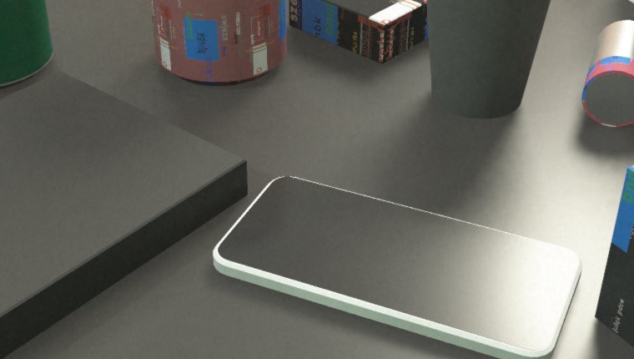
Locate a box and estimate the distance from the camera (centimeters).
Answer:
(362, 12), 58.0 centimeters

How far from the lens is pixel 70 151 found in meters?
0.47

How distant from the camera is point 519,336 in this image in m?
0.39

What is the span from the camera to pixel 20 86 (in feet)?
1.84

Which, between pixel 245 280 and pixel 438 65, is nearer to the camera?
pixel 245 280

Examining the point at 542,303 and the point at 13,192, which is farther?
the point at 13,192

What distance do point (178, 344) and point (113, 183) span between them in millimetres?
89

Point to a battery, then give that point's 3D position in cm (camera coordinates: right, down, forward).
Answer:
[620,74], at (15.3, -5.3, 51.3)

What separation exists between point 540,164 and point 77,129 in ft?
0.74

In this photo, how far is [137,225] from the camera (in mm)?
424

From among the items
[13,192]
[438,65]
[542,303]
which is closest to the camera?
[542,303]

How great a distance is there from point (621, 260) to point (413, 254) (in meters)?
0.09

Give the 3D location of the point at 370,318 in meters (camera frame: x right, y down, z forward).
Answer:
(0.021, 0.055, 0.406)

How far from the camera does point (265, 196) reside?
0.46m

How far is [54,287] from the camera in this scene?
0.40m

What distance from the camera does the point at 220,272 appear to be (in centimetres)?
42.9

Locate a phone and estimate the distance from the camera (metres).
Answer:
[405, 268], 0.422 metres

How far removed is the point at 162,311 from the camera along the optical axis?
16.18 inches

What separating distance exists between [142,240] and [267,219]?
56mm

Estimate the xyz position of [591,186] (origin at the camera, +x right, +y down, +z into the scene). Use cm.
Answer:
(13.1, 0.3, 48.6)
